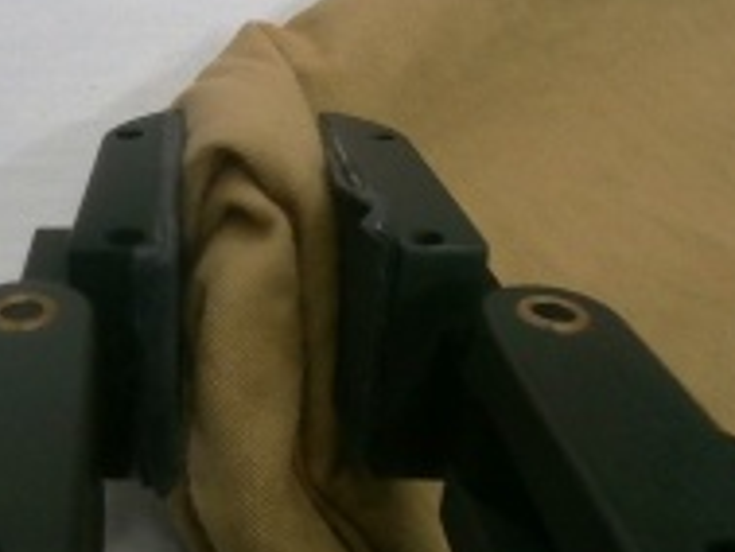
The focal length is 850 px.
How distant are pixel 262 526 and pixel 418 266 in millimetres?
30

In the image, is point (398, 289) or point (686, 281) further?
point (686, 281)

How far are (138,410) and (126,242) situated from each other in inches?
0.65

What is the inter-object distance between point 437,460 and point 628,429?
0.085 feet

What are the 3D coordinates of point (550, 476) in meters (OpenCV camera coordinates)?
(0.013, 0.015, 0.066)

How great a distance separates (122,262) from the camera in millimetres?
76

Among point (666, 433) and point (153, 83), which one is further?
point (153, 83)

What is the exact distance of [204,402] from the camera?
0.086 meters

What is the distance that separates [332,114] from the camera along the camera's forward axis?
10.6 centimetres

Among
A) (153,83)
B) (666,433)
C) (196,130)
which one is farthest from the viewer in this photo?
(153,83)

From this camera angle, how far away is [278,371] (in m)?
0.088

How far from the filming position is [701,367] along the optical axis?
12.0 centimetres

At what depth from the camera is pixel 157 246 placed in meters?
0.077

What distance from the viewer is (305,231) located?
93 mm

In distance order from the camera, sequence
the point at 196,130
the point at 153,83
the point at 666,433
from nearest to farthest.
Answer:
1. the point at 666,433
2. the point at 196,130
3. the point at 153,83

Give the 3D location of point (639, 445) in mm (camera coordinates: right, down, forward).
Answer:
(19, 12, 66)

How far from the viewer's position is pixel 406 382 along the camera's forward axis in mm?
85

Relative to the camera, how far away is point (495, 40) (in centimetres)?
12.6

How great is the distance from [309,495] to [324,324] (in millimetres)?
18

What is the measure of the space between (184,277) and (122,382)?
15mm

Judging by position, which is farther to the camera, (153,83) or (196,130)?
(153,83)

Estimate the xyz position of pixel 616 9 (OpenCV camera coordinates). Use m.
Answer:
(0.037, -0.041, 0.140)

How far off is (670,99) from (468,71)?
3.5cm
